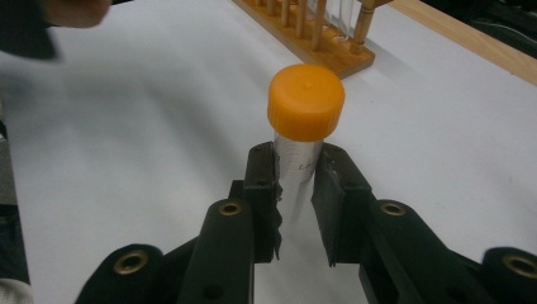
Let's figure out how wide the orange cap is. Use centimetres.
1.6 centimetres.

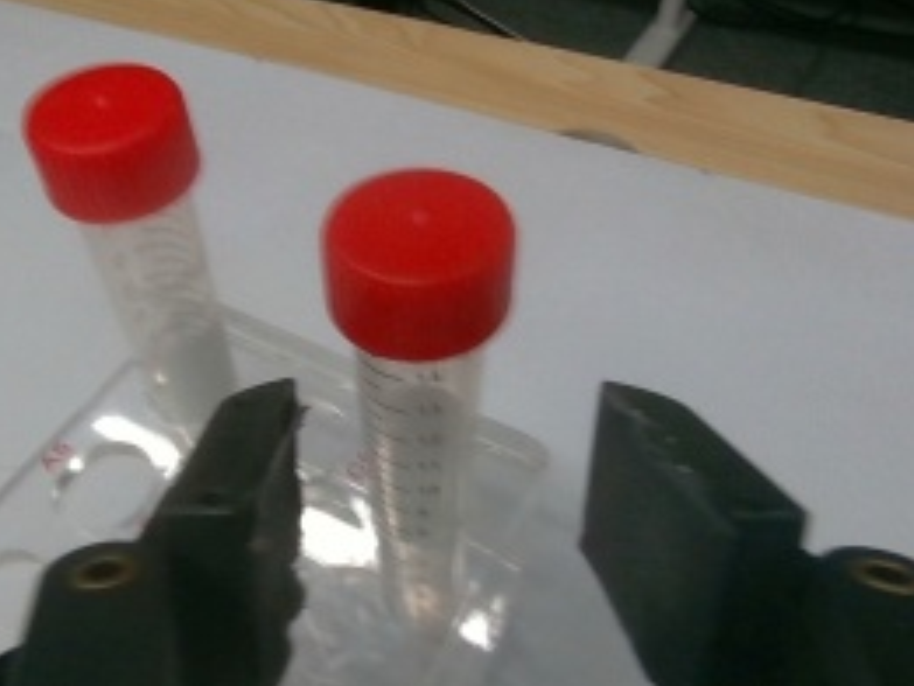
Let's figure out how wide the cap at (418, 229) is. Use centimetres.
1.9 centimetres.

